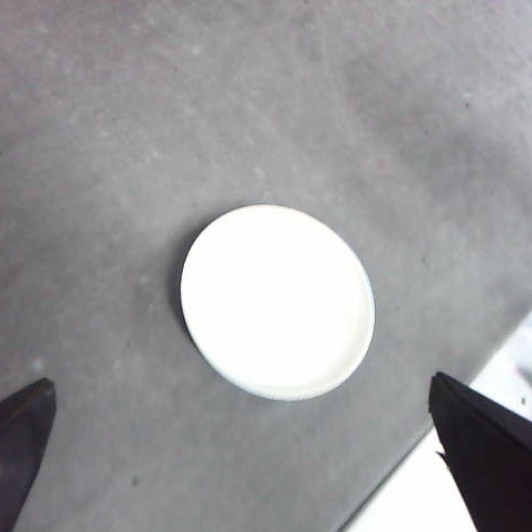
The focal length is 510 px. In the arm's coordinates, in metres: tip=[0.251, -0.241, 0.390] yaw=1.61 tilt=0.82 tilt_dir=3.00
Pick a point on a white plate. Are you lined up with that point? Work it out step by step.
White plate: at (279, 309)
Spot straight below the gripper: (170, 476)
Offset right in the image ≈ 0.103 m
Offset up in the image ≈ 0.158 m
Image right, in the arm's axes = (cos(yaw), sin(yaw)) = (cos(1.61), sin(1.61)) = (-0.039, 0.999)
Image up, in the arm's axes = (-sin(yaw), cos(yaw)) = (-0.999, -0.039)
Move = offset right × image right + offset up × image up = 0.103 × (-0.039, 0.999) + 0.158 × (-0.999, -0.039) = (-0.162, 0.097) m
Target = tip + move = (0.251, -0.241) + (-0.162, 0.097) = (0.089, -0.144) m
Length of the move = √((-0.162)² + 0.097²) = 0.189 m
Lined up (within 0.02 m)? 0.189 ≥ 0.02, so no
